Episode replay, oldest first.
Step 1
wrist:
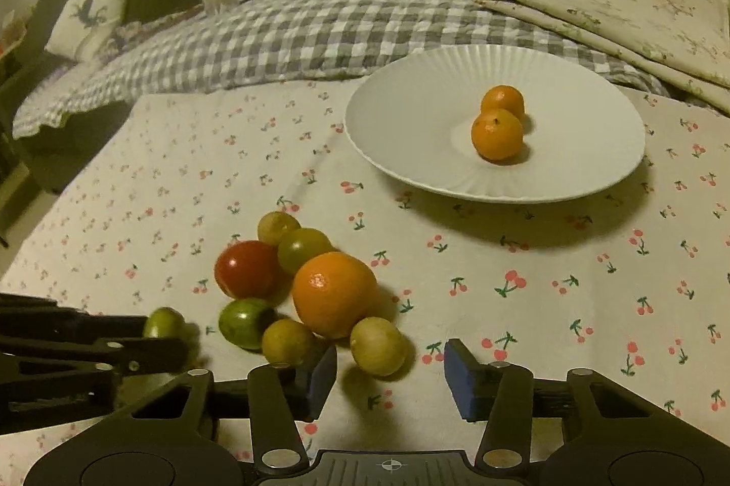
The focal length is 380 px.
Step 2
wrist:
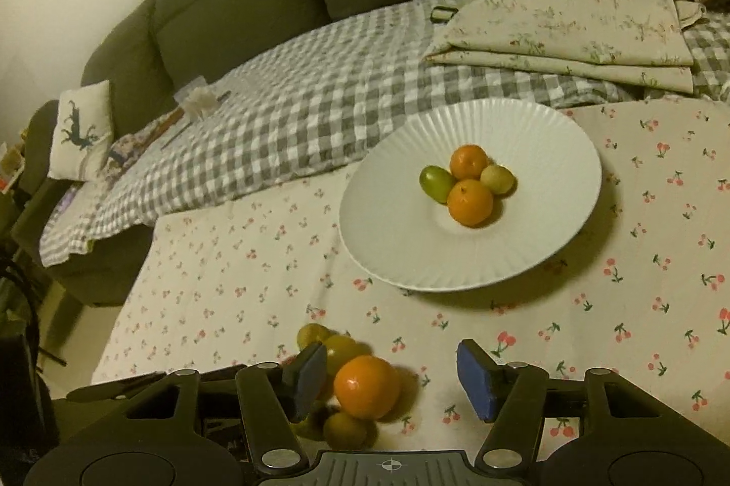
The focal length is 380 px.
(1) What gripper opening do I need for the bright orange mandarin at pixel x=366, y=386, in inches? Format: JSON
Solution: {"answer_in": 1.6}
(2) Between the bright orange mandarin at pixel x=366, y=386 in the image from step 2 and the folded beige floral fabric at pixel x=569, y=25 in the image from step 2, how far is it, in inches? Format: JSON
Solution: {"answer_in": 17.4}
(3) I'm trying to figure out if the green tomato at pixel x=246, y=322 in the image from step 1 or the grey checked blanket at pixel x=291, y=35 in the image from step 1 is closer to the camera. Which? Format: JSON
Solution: {"answer": "green tomato"}
